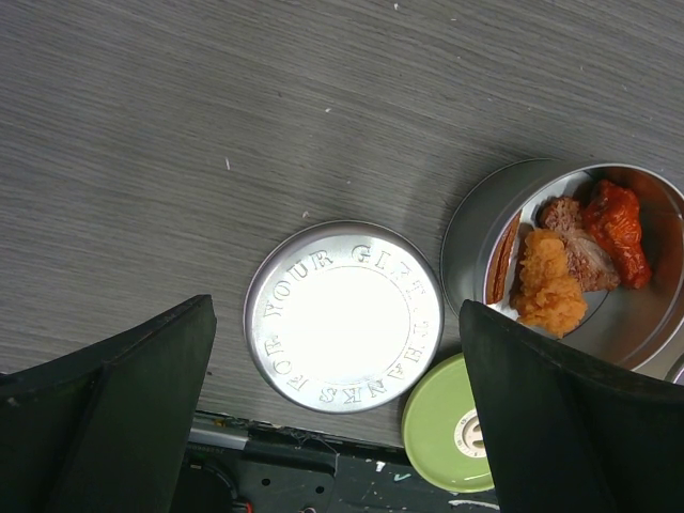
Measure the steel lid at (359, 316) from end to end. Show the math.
Actual span ≈ 13.0 cm
Endpoints: (244, 316), (441, 316)
Span in the image = 441 - 244 = 197 px
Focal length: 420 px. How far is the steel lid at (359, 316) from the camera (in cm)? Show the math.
Distance from the camera = focal length * actual span / span in the image = 420 * 13.0 / 197 = 27.7 cm
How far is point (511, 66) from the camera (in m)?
0.264
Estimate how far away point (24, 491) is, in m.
0.063
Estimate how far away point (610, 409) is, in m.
0.067
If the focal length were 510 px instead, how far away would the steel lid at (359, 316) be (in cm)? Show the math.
Distance from the camera = focal length * actual span / span in the image = 510 * 13.0 / 197 = 33.7 cm
